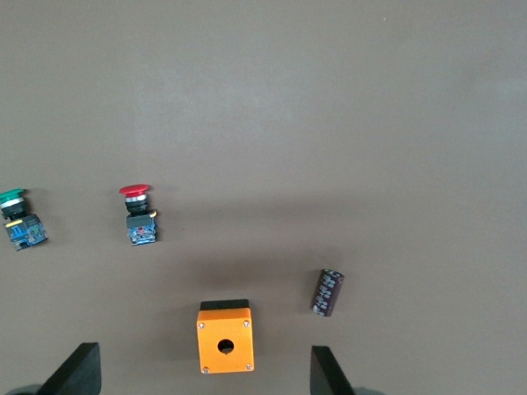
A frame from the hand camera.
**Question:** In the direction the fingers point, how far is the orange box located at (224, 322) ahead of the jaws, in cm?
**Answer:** 29.6 cm

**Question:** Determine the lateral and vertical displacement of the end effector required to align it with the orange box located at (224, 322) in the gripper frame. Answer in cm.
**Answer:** 0.4 cm right and 10.4 cm down

